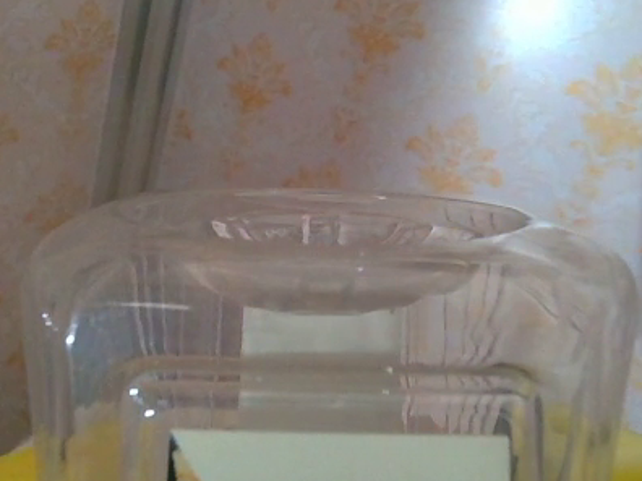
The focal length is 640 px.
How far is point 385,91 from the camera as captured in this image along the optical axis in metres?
0.379

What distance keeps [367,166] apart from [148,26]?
0.174 meters

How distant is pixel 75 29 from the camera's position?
1.256ft

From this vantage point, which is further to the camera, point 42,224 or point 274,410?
point 42,224

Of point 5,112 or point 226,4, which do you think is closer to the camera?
point 5,112

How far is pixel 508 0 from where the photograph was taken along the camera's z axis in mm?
334

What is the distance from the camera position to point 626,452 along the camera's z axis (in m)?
0.072

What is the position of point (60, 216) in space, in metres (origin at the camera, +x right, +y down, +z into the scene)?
(-0.184, -0.017, 0.447)

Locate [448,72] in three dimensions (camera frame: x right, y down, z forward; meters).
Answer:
(0.072, -0.096, 0.359)

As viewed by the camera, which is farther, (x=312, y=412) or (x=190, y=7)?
(x=190, y=7)

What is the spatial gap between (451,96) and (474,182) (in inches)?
2.01

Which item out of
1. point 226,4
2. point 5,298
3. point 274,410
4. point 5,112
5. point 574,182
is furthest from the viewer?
point 5,298

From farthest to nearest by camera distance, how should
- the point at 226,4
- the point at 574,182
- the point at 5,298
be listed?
the point at 5,298 > the point at 226,4 > the point at 574,182

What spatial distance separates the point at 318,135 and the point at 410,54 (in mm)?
79

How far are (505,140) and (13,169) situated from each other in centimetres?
29.8

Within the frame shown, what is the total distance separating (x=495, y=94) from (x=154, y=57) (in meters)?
0.226

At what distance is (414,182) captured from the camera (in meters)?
0.387

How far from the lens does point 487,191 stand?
367 mm

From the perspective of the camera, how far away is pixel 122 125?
17.27 inches

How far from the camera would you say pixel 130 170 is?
45.5 centimetres

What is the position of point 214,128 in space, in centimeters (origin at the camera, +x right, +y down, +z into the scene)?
(-7.5, -7.9, 44.3)

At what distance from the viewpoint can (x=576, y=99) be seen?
1.087 ft

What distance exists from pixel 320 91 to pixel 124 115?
14.2 cm
